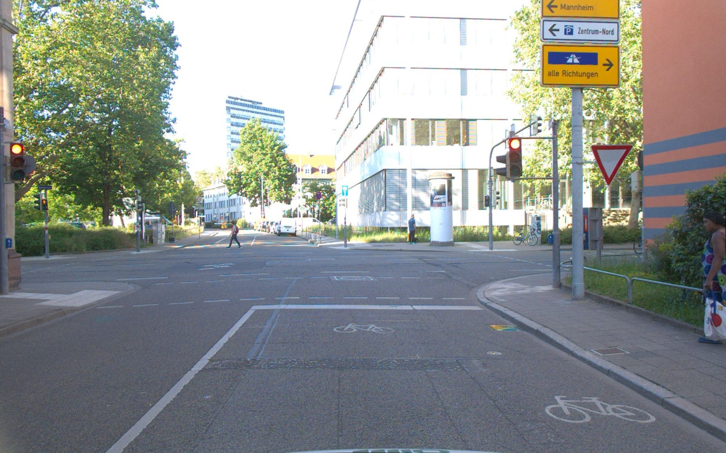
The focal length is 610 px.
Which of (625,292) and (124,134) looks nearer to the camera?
(625,292)

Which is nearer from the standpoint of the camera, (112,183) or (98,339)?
(98,339)

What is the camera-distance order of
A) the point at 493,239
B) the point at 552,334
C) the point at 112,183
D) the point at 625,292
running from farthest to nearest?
1. the point at 112,183
2. the point at 493,239
3. the point at 625,292
4. the point at 552,334

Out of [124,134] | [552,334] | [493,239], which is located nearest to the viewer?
[552,334]

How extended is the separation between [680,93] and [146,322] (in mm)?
13851

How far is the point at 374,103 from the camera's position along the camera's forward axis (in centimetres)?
5306

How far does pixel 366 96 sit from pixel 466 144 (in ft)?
45.0

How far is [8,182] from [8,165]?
0.37 metres

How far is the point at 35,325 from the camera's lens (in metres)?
10.1

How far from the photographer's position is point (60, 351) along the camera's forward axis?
318 inches

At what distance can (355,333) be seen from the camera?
863 centimetres

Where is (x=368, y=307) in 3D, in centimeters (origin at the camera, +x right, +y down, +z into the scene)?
(-1, 148, 1128)

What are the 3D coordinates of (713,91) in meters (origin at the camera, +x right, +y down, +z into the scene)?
(8.20, -2.98, 14.53)

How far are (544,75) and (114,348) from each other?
8152 mm

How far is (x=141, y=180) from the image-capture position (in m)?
45.8

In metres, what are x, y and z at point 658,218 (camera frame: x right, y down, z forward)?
(7.96, -0.12, 16.78)

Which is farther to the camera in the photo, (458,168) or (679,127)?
(458,168)

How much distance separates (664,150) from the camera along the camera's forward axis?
1640cm

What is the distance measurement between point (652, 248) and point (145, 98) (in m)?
27.2

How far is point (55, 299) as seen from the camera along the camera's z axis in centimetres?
1324

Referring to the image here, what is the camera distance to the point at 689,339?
7.68 m

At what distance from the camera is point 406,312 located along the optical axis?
35.1 feet

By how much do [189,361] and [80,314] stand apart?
542 centimetres
